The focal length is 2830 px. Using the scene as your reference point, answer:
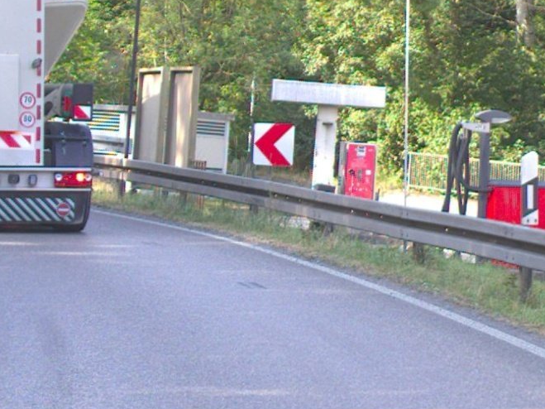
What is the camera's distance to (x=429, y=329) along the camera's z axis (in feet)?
63.5

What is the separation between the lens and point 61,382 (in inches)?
609

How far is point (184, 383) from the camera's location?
1547 cm

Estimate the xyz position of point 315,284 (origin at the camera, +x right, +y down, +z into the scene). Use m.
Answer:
(0.37, 0.67, 24.00)

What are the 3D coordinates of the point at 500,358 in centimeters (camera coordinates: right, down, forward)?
(138, 92, 1711)

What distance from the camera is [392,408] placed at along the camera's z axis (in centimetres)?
1432

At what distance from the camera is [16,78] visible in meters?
30.8

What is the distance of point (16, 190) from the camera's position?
30808 mm

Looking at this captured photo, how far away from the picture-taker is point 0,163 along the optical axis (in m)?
30.8

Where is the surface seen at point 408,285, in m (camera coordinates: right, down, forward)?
(1.15, 0.67, 23.92)

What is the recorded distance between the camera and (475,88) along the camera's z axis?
7288cm

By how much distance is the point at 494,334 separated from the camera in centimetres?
1894
